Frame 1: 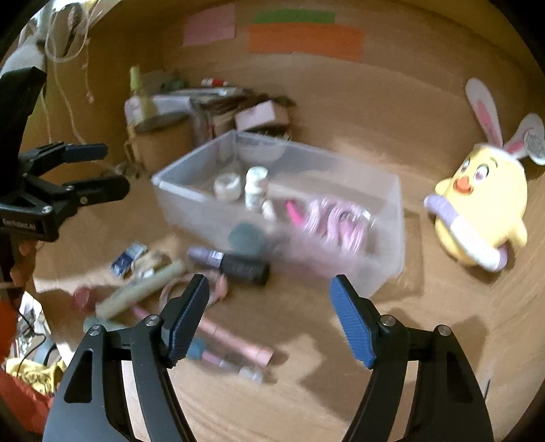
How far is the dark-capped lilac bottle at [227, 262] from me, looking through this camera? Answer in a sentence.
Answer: The picture puts the dark-capped lilac bottle at [227, 262] at a depth of 197 millimetres.
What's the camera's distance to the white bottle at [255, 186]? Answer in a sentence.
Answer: From the look of it, the white bottle at [255, 186] is 255 millimetres from the camera.
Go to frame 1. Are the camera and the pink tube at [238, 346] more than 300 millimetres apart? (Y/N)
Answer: N.
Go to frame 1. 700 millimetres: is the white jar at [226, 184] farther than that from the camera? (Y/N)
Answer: N.
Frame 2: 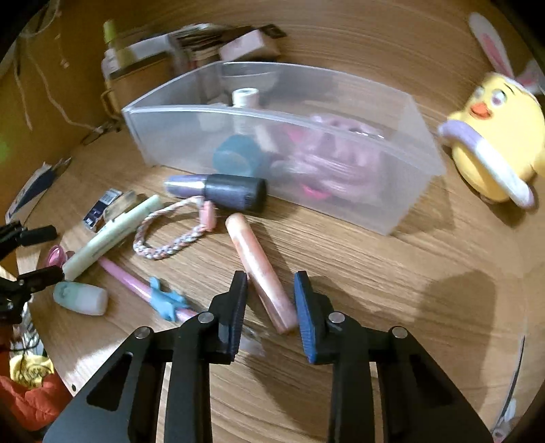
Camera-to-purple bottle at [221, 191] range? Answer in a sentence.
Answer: The purple bottle at [221, 191] is at a depth of 146 millimetres.
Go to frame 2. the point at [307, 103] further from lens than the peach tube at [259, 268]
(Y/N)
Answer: Y.
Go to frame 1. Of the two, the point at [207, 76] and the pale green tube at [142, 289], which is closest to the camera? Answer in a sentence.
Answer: Of the point at [207, 76] and the pale green tube at [142, 289], the one in front from the camera's view is the pale green tube at [142, 289].
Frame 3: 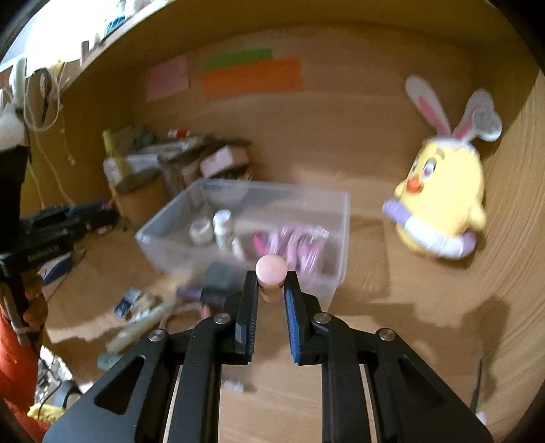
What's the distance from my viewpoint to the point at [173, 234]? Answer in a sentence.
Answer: The point at [173, 234] appears at a camera distance of 310 millimetres.
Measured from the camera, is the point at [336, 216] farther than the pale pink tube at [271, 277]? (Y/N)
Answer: Y.
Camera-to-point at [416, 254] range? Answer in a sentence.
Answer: The distance between the lens and the point at [416, 254] is 272 millimetres.
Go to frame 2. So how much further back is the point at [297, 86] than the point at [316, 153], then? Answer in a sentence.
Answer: From the viewpoint, the point at [297, 86] is farther than the point at [316, 153] by approximately 100 millimetres.
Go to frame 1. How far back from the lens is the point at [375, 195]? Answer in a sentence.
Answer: From the lens, the point at [375, 195] is about 262 millimetres away.
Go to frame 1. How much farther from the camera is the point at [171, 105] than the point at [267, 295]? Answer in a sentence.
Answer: Relative to the point at [267, 295], the point at [171, 105] is further back by 84 millimetres.
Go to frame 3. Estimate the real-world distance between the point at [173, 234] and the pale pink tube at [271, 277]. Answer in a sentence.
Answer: The vector from the point at [173, 234] to the pale pink tube at [271, 277] has a length of 255 millimetres.
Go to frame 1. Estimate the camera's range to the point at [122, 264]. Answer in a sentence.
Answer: The point at [122, 264] appears at a camera distance of 204 millimetres.
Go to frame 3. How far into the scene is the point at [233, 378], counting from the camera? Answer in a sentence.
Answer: Relative to the camera, the point at [233, 378] sits at a depth of 169 millimetres.
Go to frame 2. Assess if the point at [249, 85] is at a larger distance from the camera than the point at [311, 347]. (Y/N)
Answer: Y.
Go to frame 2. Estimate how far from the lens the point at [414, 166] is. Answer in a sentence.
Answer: Looking through the camera, the point at [414, 166] is about 90 millimetres away.
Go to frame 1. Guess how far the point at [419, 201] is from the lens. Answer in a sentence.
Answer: Relative to the camera, the point at [419, 201] sits at a depth of 322 millimetres.
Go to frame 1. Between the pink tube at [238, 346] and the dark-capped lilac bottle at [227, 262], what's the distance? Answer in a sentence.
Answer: Between the pink tube at [238, 346] and the dark-capped lilac bottle at [227, 262], the distance is 80 millimetres.
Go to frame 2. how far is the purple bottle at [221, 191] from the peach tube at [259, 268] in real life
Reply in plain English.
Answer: Straight-line distance, the peach tube at [259, 268] to the purple bottle at [221, 191]: 63 millimetres.
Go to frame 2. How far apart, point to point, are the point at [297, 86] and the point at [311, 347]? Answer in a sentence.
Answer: The 3D distance between the point at [297, 86] and the point at [311, 347] comes to 266 millimetres.
